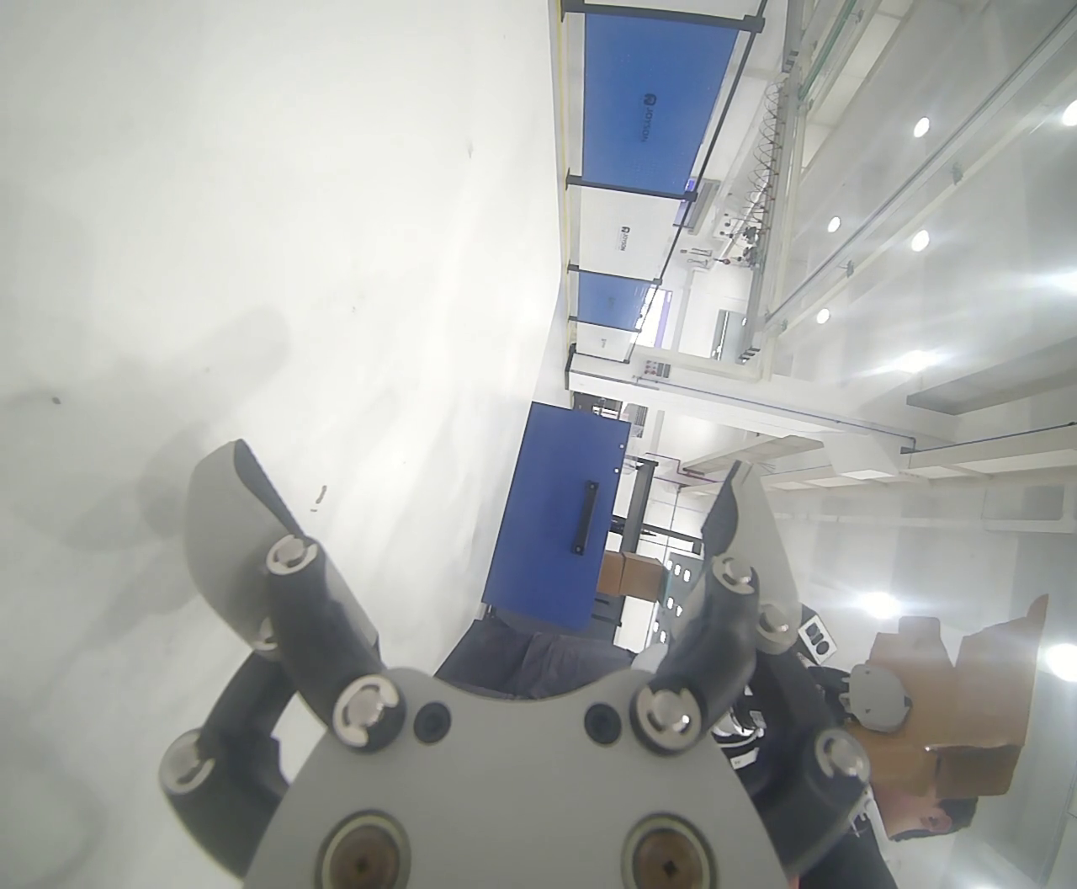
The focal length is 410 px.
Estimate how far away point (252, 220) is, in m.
0.107
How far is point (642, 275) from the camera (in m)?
4.793
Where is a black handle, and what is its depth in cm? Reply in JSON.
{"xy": [592, 486], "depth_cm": 77.0}
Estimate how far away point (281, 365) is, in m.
0.131
